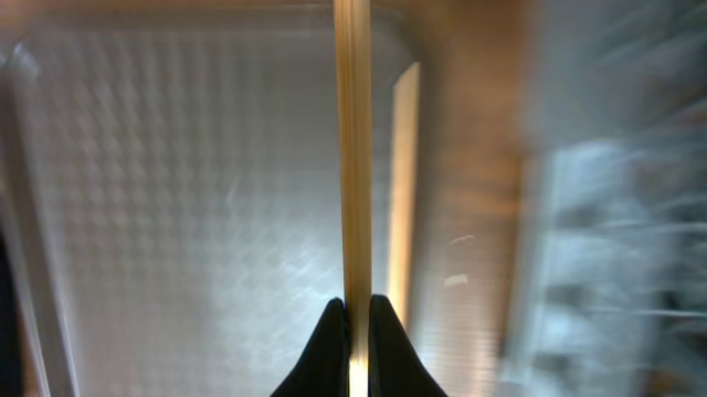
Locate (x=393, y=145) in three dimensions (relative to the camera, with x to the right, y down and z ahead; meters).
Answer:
(0.028, -0.033, 0.228)

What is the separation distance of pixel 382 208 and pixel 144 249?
0.180m

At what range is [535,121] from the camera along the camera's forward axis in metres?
0.216

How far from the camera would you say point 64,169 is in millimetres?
259

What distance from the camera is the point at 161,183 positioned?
0.252m

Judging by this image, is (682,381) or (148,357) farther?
(148,357)

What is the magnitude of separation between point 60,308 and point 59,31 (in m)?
0.211

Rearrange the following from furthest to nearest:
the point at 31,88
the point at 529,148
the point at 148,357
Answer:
the point at 148,357 → the point at 31,88 → the point at 529,148

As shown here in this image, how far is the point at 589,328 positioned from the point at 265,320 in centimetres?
22.6

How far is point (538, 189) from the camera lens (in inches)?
8.84

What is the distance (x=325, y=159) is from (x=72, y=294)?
23.5cm

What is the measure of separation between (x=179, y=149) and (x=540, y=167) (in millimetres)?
237

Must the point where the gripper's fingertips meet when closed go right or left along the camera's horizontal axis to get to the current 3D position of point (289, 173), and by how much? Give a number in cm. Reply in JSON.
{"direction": "left", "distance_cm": 4.0}

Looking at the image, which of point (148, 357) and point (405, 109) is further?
point (148, 357)

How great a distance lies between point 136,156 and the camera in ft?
0.820

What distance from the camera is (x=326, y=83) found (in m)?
0.224

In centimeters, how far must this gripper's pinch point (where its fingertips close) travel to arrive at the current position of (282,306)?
18.2

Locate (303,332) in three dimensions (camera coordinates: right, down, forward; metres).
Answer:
(-0.035, 0.101, 0.267)

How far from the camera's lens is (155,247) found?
26.4 centimetres

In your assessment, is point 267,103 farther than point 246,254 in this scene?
No

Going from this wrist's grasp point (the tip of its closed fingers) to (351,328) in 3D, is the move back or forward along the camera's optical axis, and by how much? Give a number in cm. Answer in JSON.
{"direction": "back", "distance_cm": 2.0}

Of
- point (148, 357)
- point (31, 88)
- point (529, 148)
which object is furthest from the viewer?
point (148, 357)

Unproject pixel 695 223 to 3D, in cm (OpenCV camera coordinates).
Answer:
(21.0, 1.6, 21.6)

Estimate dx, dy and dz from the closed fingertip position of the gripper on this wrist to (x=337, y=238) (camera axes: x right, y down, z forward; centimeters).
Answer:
(-0.9, -0.6, 15.2)

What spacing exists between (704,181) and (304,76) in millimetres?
246

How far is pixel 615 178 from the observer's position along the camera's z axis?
0.708ft

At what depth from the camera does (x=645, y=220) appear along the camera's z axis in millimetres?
219
